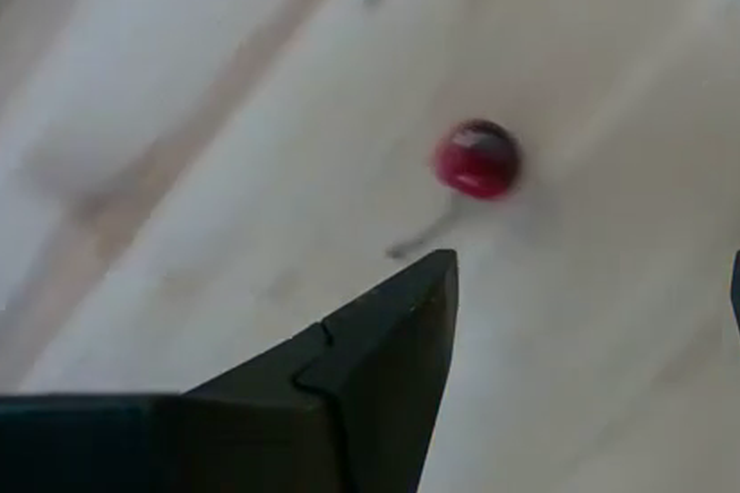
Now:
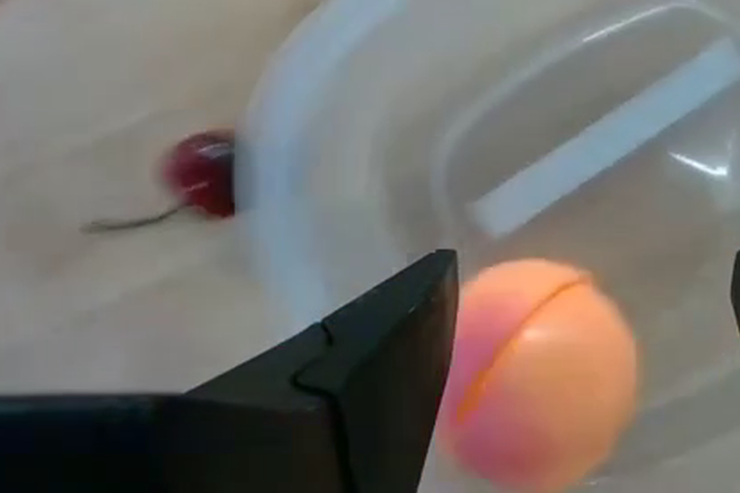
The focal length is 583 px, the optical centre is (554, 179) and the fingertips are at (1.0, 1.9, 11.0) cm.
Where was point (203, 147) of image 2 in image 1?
[458, 140]
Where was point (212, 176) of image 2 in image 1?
[469, 166]
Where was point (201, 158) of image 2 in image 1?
[459, 150]
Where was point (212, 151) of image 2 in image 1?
[465, 141]
